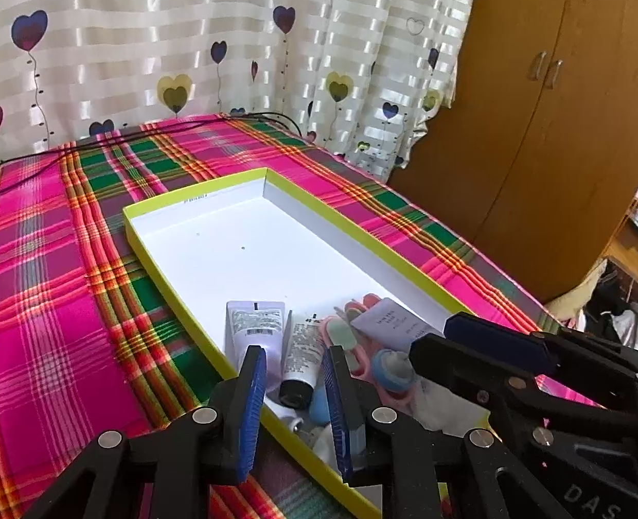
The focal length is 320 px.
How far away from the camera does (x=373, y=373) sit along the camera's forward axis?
165mm

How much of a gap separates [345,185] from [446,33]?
72.3cm

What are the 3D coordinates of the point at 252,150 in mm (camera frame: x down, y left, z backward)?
(-151, 90, -415)

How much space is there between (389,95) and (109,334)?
86.8 cm

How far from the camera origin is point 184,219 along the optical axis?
0.862 ft

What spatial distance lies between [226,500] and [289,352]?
0.091m

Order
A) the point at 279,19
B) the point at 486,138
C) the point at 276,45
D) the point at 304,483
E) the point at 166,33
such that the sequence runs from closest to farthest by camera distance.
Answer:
the point at 304,483 < the point at 166,33 < the point at 279,19 < the point at 276,45 < the point at 486,138

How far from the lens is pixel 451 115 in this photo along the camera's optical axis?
35.08 inches

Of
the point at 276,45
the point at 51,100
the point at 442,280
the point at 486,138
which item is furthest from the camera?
the point at 486,138

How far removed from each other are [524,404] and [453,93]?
3.327ft

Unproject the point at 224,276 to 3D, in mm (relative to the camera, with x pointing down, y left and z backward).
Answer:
(12, 70, -228)

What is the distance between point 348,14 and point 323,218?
605 millimetres

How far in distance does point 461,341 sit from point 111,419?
0.615ft

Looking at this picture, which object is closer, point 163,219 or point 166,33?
point 163,219

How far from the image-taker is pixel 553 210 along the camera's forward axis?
30.56 inches

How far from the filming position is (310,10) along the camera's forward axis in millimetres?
498

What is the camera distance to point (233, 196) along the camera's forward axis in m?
0.295

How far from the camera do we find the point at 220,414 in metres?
0.076

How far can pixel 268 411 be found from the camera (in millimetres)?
133

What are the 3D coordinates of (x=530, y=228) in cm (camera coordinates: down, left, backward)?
(-10.4, -67.9, -85.2)

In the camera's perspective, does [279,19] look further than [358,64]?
No

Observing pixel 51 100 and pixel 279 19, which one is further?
pixel 279 19

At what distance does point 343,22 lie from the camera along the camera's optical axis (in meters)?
0.583
